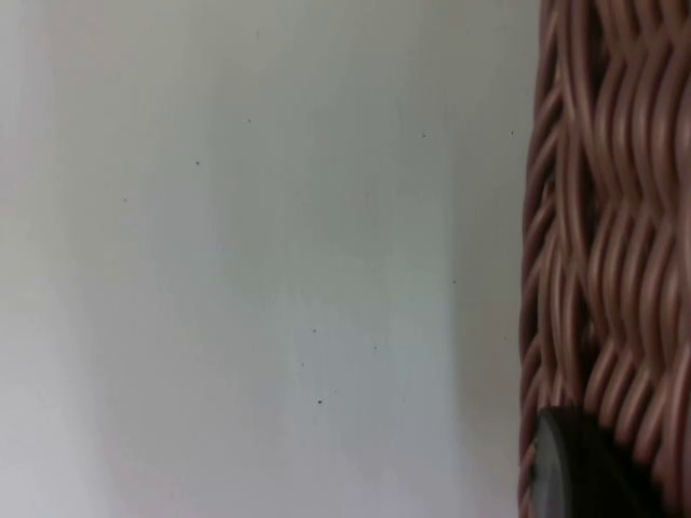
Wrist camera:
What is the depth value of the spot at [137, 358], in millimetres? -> The spot at [137, 358] sits about 207mm away.
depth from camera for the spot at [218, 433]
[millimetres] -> Its depth is about 220mm.
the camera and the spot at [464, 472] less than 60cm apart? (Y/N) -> Y
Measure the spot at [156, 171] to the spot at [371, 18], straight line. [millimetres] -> Around 89mm.
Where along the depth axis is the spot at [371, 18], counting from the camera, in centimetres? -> The camera is 22cm from the spot at [371, 18].
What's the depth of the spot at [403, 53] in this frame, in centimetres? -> Close to 23cm.
